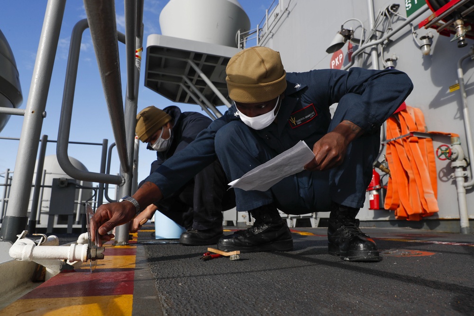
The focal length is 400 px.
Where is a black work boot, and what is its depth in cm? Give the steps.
Position in the image: (260, 233)
Endpoints: (217, 247), (287, 226)
Span in the image = sqrt((287 - 217)**2 + (247 - 226)**2) = 73 px
Physical span ~ 29.9 cm
Distance = focal length * physical span / span in the image = 400 * 29.9 / 73 = 163.8 cm
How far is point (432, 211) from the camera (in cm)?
295.9
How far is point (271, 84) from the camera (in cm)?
152.7
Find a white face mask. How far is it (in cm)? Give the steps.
Position in the image: (260, 118)
Endpoints: (244, 123), (278, 112)
Span in the image = sqrt((278 - 244)**2 + (123 - 112)**2) = 36 px
Physical span ~ 14.1 cm
Distance = focal length * physical span / span in the image = 400 * 14.1 / 36 = 156.7 cm
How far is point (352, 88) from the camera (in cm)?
153.8
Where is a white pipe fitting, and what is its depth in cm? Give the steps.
Position in the image: (47, 251)
Endpoints: (9, 249), (86, 253)
Span in the image = sqrt((86 - 9)**2 + (253 - 249)**2) = 77 px
Physical span ~ 21.3 cm
Distance = focal length * physical span / span in the image = 400 * 21.3 / 77 = 110.6 cm
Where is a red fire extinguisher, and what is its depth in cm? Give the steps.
Position in the image: (374, 191)
Endpoints: (374, 209), (375, 169)
Span in the image = sqrt((375 - 374)**2 + (209 - 169)**2) = 40 px
Physical span ~ 35.4 cm
Distance = focal length * physical span / span in the image = 400 * 35.4 / 40 = 354.0 cm
